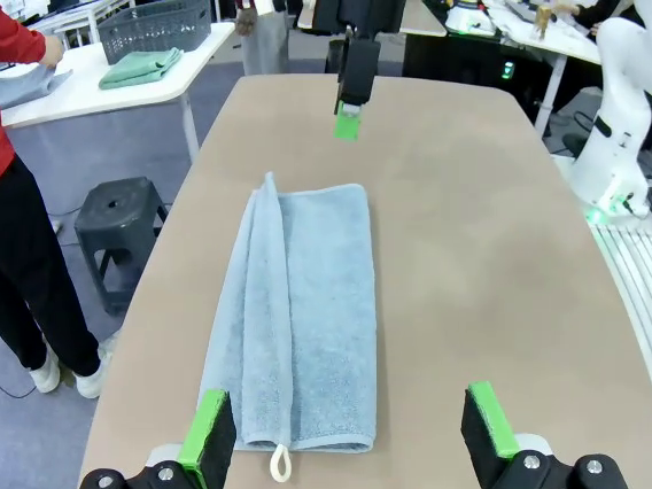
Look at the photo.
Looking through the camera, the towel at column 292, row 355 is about 39.3cm away.
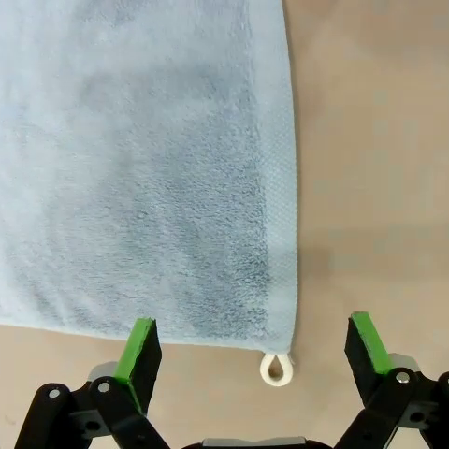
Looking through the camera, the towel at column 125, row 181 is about 19.5cm away.
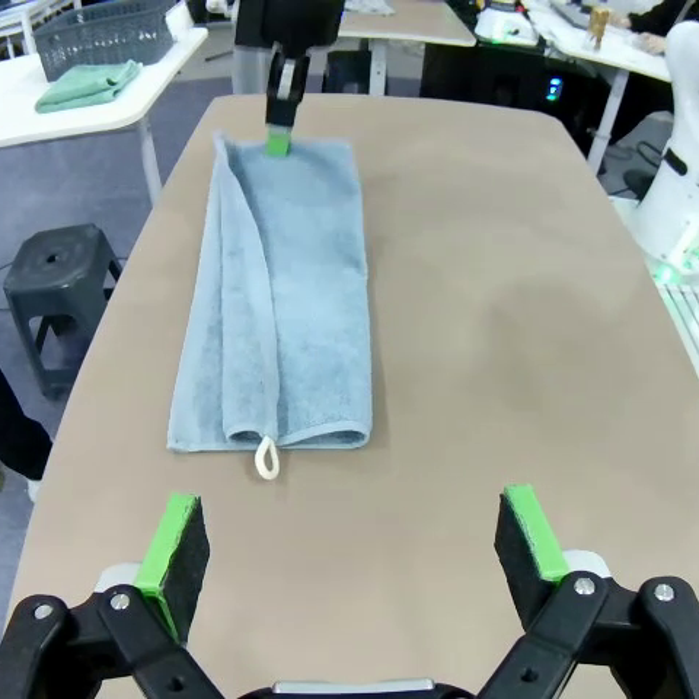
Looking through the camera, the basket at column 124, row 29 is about 88.3cm away.
